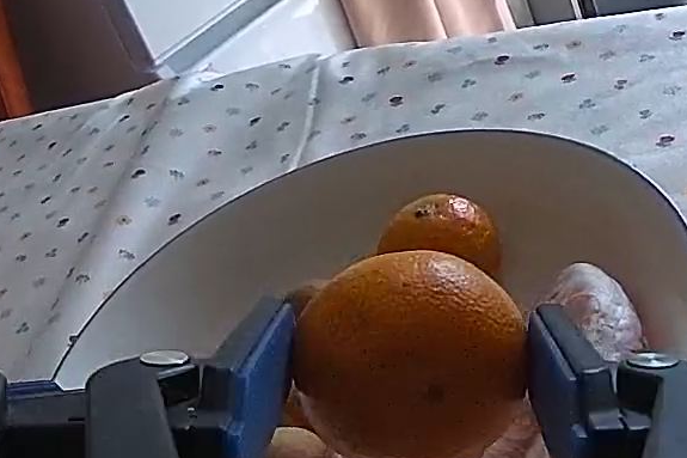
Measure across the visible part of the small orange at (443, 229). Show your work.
Real span ≈ 3.5 cm
Edges: (392, 218), (499, 241)
Span in pixels = √((499 − 392)² + (241 − 218)²) = 109 px
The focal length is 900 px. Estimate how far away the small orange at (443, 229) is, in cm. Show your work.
Distance = focal length × real span / span in pixels = 900 × 3.5 / 109 = 28.9 cm
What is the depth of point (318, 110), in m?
0.460
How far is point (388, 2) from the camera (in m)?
1.315
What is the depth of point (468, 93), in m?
0.425
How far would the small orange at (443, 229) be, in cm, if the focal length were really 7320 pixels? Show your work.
Distance = focal length × real span / span in pixels = 7320 × 3.5 / 109 = 235.0 cm
